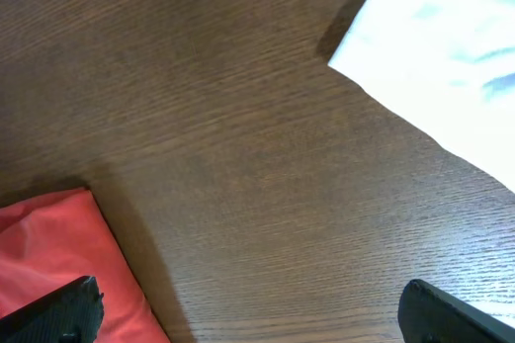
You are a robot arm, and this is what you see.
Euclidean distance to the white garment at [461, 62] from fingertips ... 168 millimetres
